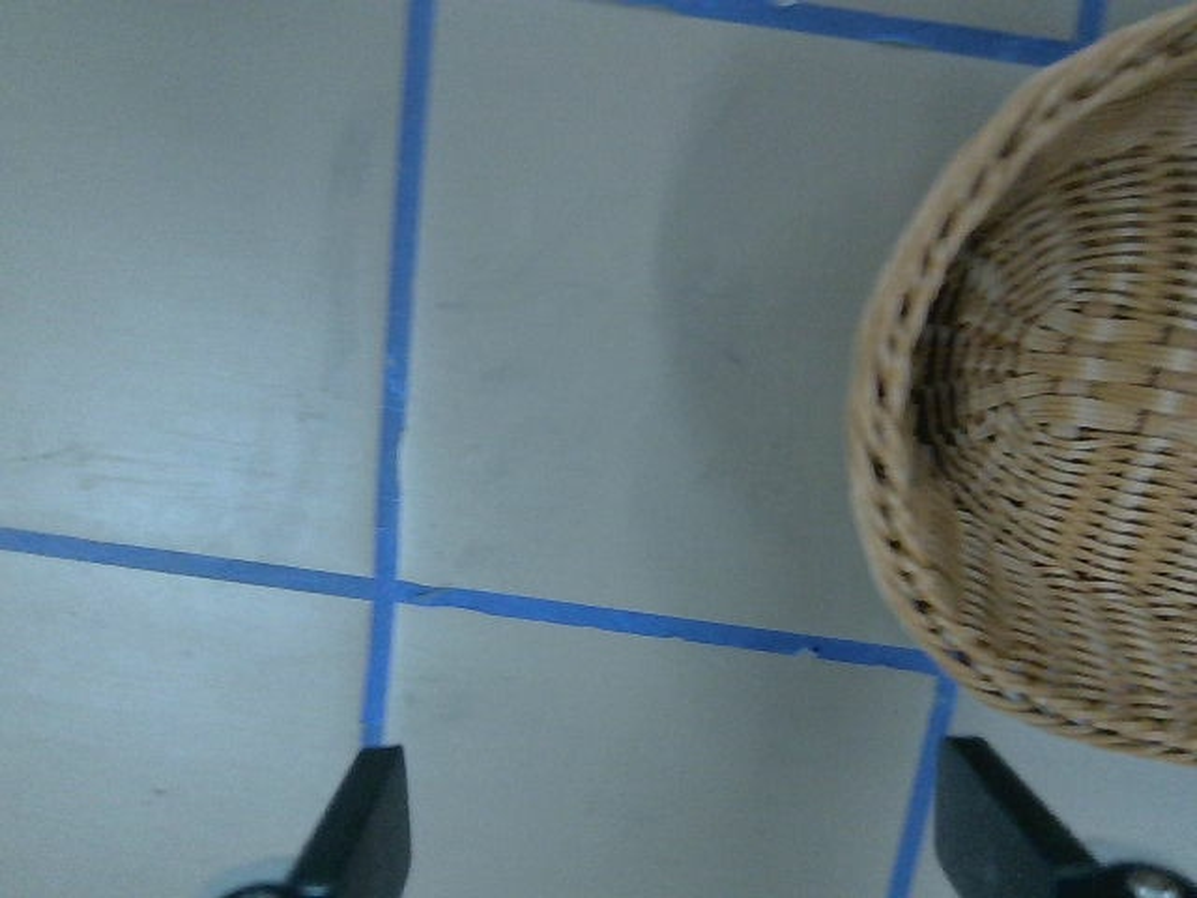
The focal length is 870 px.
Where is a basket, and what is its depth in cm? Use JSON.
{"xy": [1023, 410], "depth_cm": 32.5}
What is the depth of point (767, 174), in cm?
31.6
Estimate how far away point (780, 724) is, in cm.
36.7
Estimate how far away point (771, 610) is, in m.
0.355
